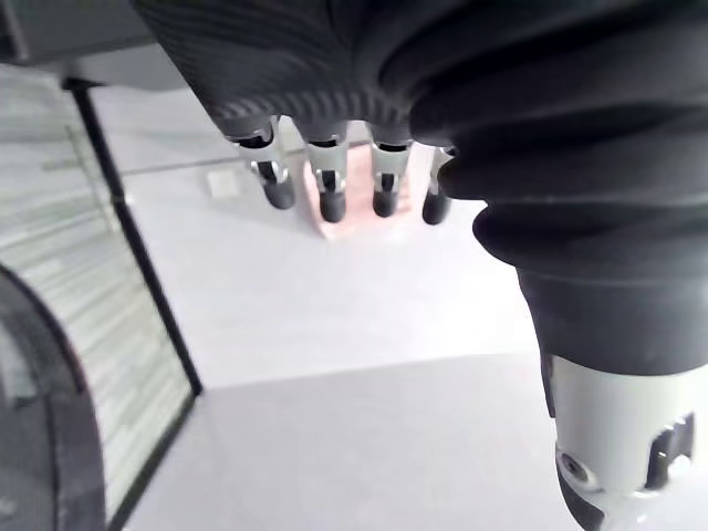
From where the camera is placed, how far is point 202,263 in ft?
3.902

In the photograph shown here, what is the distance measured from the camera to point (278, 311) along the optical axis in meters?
1.288

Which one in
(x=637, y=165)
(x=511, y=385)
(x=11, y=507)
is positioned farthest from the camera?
(x=511, y=385)

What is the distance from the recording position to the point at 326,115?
8.5 cm

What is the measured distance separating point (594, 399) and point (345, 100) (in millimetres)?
82

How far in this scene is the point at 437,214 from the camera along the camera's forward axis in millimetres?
200

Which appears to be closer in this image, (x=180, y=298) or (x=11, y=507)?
(x=11, y=507)

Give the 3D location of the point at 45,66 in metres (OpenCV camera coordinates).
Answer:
(-0.581, -0.388, 0.607)

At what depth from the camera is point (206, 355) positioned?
1.332 metres

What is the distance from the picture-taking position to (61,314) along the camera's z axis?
0.845 meters

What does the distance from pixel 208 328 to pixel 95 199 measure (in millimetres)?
552

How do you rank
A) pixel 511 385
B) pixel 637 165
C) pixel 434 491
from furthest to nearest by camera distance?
pixel 511 385 → pixel 434 491 → pixel 637 165

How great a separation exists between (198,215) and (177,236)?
4.26 inches

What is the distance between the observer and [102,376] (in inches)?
36.93

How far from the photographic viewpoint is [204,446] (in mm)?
1120

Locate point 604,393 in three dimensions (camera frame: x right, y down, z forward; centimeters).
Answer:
(4.6, 2.2, 6.4)

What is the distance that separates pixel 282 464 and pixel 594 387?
1142 mm

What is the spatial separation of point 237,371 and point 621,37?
4.910 feet

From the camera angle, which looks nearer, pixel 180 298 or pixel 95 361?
pixel 95 361

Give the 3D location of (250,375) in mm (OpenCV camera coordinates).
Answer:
(-463, 402, 1387)

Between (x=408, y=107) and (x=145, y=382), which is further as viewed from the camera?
(x=145, y=382)

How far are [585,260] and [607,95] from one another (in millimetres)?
22

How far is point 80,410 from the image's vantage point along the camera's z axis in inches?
9.68
